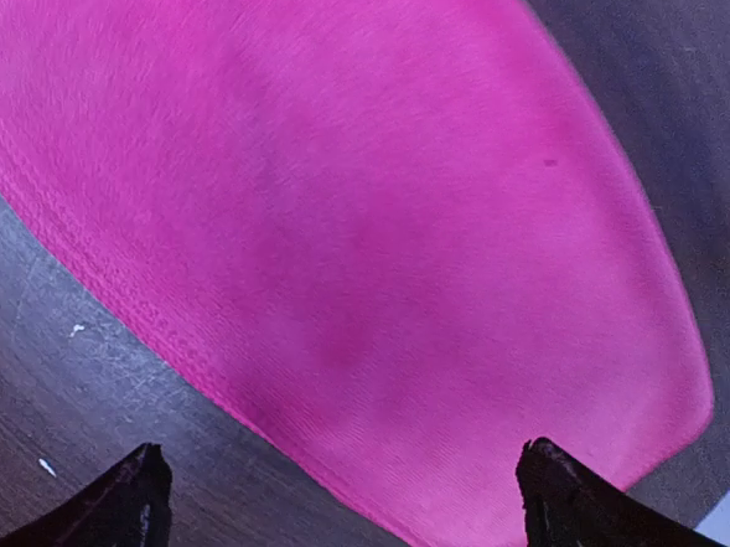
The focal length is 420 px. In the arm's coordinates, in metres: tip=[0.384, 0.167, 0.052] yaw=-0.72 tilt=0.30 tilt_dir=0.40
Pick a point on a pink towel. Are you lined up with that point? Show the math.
Pink towel: at (331, 171)
Going straight down, the gripper lands at: (329, 398)
Gap right in the image ≈ 0.002 m
Gap up in the image ≈ 0.071 m
Image right, in the arm's axes = (cos(yaw), sin(yaw)) = (cos(-0.72), sin(-0.72)) = (0.752, -0.659)
Image up, in the arm's axes = (-sin(yaw), cos(yaw)) = (0.659, 0.752)
Move = gap right × image right + gap up × image up = 0.002 × (0.752, -0.659) + 0.071 × (0.659, 0.752) = (0.048, 0.052) m
Goal = tip + move = (0.384, 0.167) + (0.048, 0.052) = (0.432, 0.219) m
Length of the move = √(0.048² + 0.052²) = 0.071 m
Lined up (within 0.02 m)? 0.071 ≥ 0.02, so no
